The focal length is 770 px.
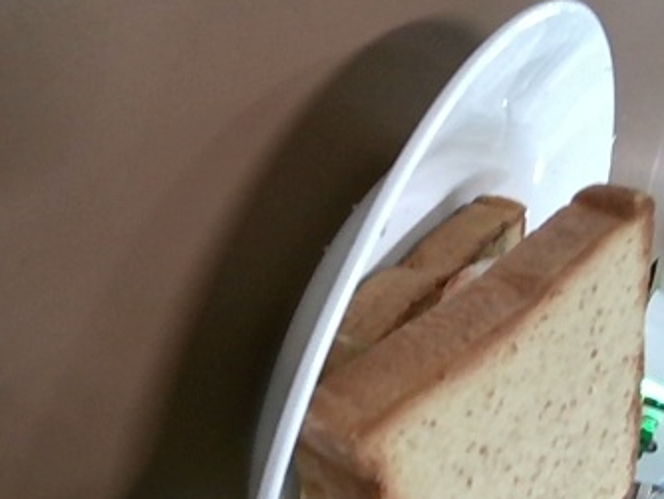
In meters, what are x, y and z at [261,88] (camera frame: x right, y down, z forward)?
(-0.013, -0.030, 0.145)

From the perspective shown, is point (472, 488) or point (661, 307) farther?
point (661, 307)

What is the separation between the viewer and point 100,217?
0.385ft

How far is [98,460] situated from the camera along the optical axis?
131 mm

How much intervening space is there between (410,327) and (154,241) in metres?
0.061

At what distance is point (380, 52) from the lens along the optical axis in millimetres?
182

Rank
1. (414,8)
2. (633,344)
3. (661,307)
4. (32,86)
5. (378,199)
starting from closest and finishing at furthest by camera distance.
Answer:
(32,86), (378,199), (414,8), (633,344), (661,307)

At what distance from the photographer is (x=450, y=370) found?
0.506 ft

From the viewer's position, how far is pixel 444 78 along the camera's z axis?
0.717ft

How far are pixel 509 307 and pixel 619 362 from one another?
61mm

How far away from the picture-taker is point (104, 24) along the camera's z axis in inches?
4.29

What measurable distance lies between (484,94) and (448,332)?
0.073 m

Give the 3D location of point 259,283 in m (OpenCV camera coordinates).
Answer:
(-0.015, 0.007, 0.161)

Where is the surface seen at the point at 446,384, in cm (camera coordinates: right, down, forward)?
(2.2, 2.7, 15.3)

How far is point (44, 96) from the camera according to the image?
0.338ft

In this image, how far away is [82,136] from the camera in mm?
110

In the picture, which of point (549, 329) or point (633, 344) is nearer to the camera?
point (549, 329)

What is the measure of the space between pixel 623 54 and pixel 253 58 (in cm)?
32.4

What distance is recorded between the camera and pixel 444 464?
158mm

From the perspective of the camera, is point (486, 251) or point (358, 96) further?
point (486, 251)

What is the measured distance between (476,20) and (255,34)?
10.7 cm

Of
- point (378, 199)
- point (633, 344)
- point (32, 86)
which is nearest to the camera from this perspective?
point (32, 86)

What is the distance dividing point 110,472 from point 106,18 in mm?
77
